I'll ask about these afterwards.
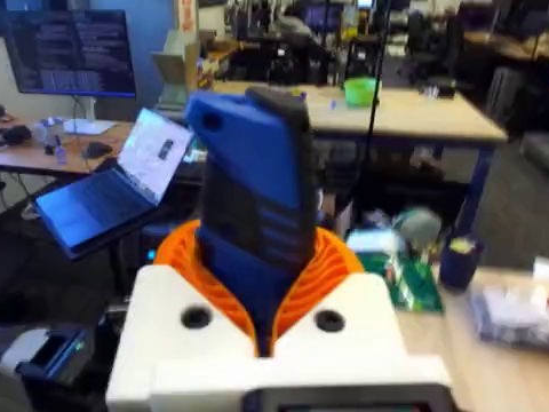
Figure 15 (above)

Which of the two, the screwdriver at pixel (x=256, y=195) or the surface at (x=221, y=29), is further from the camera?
surface at (x=221, y=29)
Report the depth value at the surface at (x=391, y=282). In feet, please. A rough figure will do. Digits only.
3
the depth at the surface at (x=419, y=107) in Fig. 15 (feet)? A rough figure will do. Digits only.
8
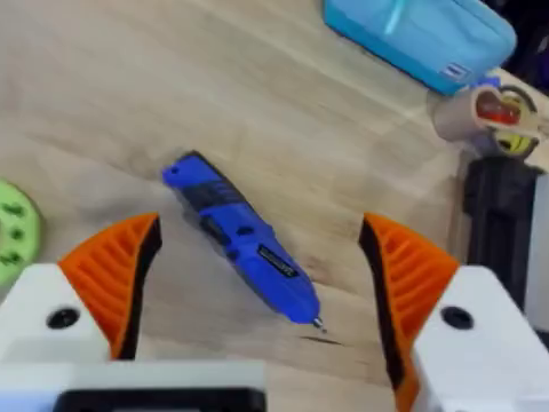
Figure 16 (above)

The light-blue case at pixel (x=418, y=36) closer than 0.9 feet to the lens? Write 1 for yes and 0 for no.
0
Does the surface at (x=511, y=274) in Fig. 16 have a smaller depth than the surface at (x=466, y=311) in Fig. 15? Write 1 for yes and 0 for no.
1
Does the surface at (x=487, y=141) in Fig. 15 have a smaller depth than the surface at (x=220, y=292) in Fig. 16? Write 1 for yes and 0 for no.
0
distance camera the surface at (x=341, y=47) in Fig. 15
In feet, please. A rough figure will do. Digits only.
18
